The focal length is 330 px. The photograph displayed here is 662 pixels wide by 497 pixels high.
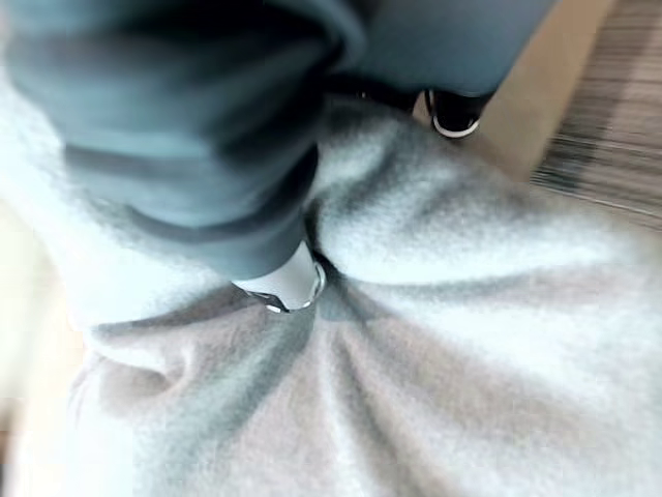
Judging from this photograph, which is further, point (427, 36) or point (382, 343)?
point (382, 343)

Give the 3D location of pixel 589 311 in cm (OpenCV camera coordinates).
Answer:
(7.4, 1.3, 8.9)

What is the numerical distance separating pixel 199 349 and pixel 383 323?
56mm

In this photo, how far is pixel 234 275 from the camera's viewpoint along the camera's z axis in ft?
0.30

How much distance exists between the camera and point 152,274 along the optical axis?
0.312 ft

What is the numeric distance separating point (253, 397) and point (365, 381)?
34mm

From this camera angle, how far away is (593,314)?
0.09m

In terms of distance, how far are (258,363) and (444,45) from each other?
96 mm

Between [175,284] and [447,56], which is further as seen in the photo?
[175,284]

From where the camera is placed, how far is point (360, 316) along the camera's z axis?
0.10 metres

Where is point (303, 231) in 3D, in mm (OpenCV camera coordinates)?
(-3, -9, 87)

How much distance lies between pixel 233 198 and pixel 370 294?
0.06m

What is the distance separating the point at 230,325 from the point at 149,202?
50 millimetres

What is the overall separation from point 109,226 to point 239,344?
0.164 feet

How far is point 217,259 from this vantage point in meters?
0.09

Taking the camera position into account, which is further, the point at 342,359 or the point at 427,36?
the point at 342,359

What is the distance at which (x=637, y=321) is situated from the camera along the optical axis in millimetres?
86

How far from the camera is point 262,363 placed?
101 mm

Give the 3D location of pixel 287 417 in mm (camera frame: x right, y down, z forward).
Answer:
(-8, 45, 96)

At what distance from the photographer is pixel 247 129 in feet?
0.18

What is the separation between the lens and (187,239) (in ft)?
0.25
